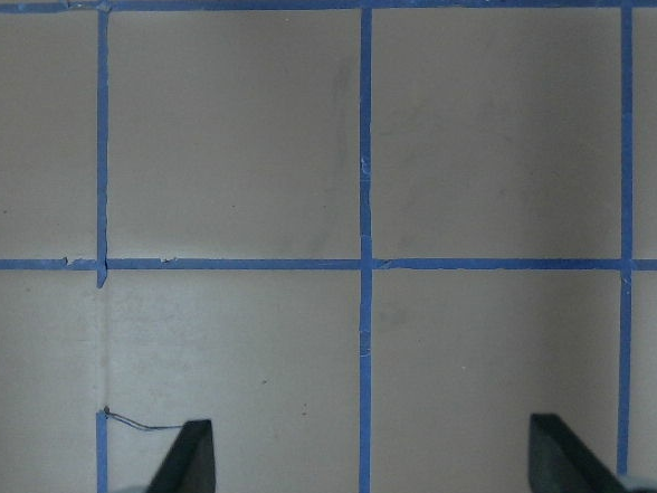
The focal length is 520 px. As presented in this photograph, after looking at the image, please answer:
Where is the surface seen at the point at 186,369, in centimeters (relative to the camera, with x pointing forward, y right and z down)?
(48.8, -13.3, 11.5)

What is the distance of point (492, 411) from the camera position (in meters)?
0.482

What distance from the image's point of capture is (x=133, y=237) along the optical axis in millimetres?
485

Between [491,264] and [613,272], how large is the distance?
0.113m

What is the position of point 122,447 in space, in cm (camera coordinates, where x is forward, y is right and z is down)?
(49.1, -19.4, 18.9)

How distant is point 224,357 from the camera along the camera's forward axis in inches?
19.15

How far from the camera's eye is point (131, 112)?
18.97 inches

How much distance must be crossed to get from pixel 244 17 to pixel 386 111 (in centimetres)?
15.7

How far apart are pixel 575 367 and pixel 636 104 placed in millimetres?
247

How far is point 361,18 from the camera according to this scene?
1.558ft

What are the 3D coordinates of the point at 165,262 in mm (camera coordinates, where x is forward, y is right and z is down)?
(485, -152, 15)

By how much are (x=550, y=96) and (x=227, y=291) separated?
347 millimetres

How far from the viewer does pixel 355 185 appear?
479 millimetres

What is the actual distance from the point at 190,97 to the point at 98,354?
0.255 metres

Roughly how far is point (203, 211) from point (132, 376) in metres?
0.168

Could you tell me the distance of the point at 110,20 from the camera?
480 mm

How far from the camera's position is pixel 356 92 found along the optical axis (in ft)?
1.564

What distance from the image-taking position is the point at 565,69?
1.549 feet
